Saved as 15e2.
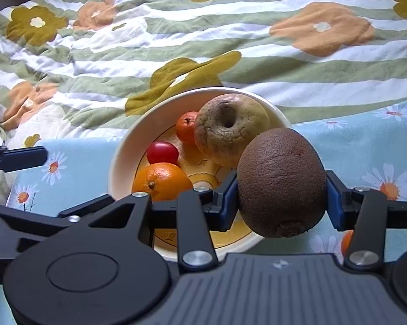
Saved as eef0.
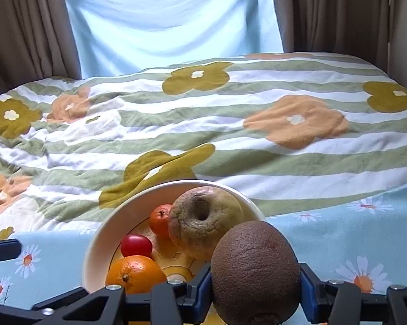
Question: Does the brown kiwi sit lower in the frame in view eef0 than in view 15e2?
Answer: yes

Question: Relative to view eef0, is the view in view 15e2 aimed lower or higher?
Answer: lower

